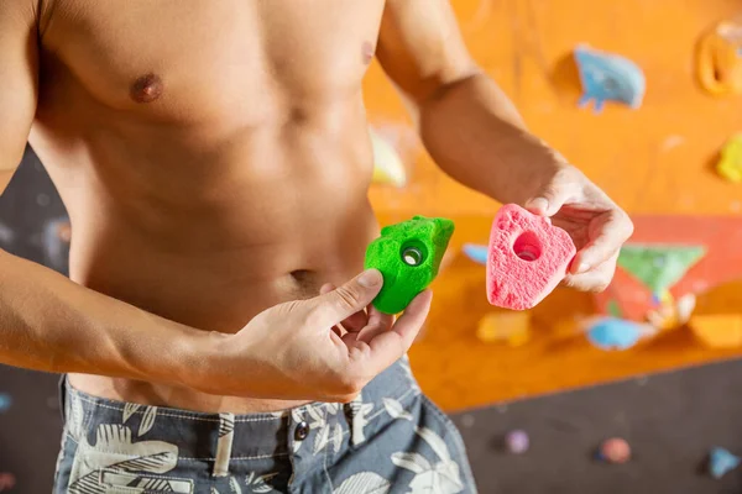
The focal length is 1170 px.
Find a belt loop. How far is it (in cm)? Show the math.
Location: (224, 445)
Opposite edges: (219, 476), (228, 414)
Apparent span = √((228 − 219)² + (476 − 414)²) = 63 px
Real span ≈ 6.5 cm
Depth = focal length × real span / apparent span = 1170 × 6.5 / 63 = 120.7 cm
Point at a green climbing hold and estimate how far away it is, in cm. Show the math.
Location: (407, 259)
Opposite edges: (376, 308), (434, 217)
Apparent span = √((434 − 376)² + (308 − 217)²) = 108 px
Real span ≈ 10.3 cm
Depth = focal length × real span / apparent span = 1170 × 10.3 / 108 = 111.6 cm
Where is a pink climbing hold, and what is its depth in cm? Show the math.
Location: (524, 258)
Opposite edges: (515, 309), (533, 214)
Apparent span = √((533 − 515)² + (309 − 214)²) = 97 px
Real span ≈ 9.3 cm
Depth = focal length × real span / apparent span = 1170 × 9.3 / 97 = 112.2 cm
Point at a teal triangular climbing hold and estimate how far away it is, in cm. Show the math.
Location: (659, 263)
Opposite edges: (618, 264), (705, 253)
Apparent span = √((705 − 618)² + (264 − 253)²) = 88 px
Real span ≈ 14.7 cm
Depth = focal length × real span / apparent span = 1170 × 14.7 / 88 = 195.4 cm
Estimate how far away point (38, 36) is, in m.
1.138
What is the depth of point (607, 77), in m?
1.931
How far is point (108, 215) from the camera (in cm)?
123.4
